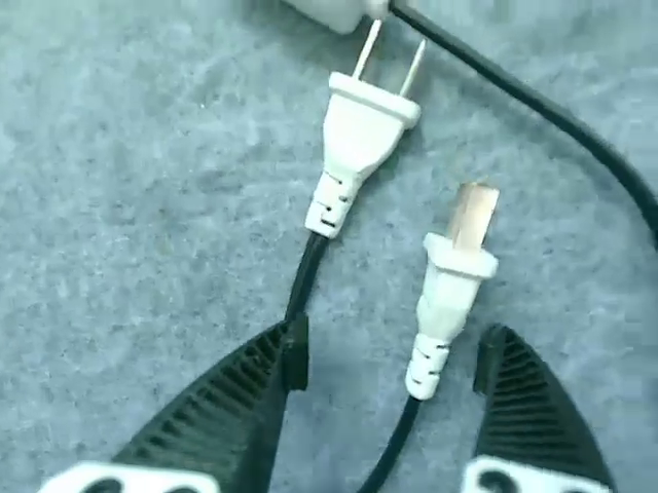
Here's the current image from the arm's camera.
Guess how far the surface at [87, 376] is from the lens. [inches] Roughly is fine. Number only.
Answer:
6
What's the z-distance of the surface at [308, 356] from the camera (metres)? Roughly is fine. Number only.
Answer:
0.12
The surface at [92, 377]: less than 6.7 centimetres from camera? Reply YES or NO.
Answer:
NO
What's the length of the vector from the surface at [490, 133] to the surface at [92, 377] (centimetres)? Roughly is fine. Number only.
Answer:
14
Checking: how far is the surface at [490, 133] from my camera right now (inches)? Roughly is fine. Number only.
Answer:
5
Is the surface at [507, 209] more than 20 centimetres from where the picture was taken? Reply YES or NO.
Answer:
NO
